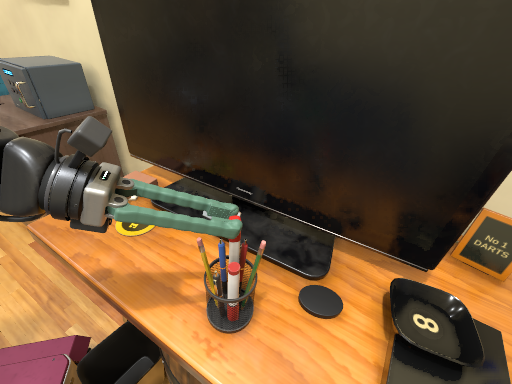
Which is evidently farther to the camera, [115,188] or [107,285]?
[107,285]

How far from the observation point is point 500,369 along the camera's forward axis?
35.7 cm

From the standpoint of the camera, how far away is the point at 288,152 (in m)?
0.488

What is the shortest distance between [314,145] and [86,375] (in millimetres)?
1204

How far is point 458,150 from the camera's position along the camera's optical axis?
35.4cm

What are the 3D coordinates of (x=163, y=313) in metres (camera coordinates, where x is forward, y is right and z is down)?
(0.418, -0.158, 0.208)

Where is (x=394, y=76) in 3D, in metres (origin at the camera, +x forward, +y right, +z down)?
(0.348, 0.197, -0.164)

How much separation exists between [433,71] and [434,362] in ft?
1.354

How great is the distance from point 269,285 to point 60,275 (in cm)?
168.0

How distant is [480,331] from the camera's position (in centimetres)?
40.1

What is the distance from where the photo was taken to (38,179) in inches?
8.75

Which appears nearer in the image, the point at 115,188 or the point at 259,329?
the point at 115,188

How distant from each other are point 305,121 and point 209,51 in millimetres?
227

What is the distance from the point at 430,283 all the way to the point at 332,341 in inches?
10.46

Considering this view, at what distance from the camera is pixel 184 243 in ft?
1.798

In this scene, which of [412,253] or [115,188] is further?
[412,253]

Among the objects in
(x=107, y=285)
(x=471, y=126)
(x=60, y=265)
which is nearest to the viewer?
(x=471, y=126)

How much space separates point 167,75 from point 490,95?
0.560 meters

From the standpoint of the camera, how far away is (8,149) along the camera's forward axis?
8.54 inches

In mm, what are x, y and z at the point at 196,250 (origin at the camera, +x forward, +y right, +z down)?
(534, -130, 128)

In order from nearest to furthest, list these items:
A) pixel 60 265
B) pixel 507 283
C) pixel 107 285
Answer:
1. pixel 107 285
2. pixel 507 283
3. pixel 60 265

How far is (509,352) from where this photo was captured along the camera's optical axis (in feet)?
1.332

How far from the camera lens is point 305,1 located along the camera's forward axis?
355 mm
